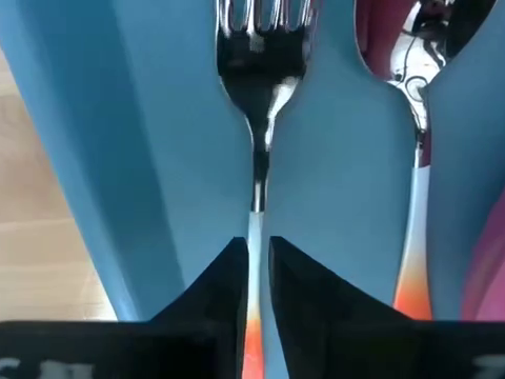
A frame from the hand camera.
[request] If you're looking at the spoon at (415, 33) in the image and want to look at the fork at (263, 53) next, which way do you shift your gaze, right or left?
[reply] Left
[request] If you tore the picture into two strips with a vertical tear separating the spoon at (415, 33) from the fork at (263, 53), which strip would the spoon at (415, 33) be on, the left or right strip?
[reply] Right
